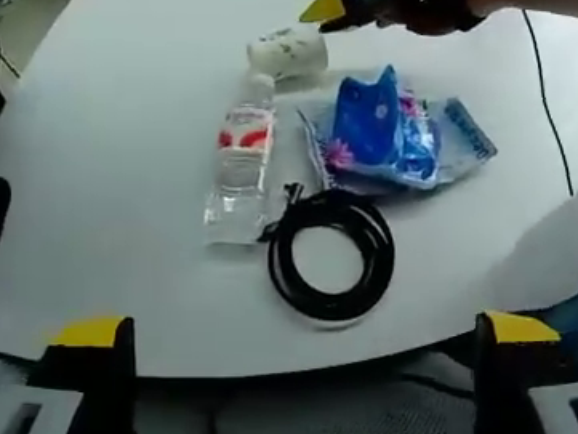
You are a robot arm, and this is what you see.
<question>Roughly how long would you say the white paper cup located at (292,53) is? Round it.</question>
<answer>9 cm</answer>
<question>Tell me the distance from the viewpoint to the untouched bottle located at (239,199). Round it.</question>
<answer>28 cm</answer>
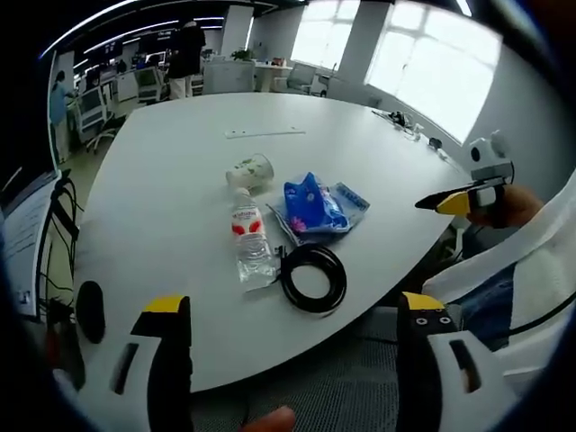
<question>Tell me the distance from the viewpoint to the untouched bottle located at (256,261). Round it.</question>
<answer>25 cm</answer>
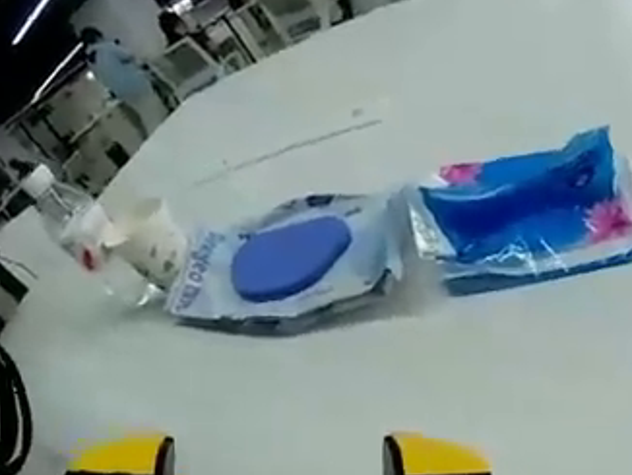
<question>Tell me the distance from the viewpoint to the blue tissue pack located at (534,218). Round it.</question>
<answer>21 cm</answer>
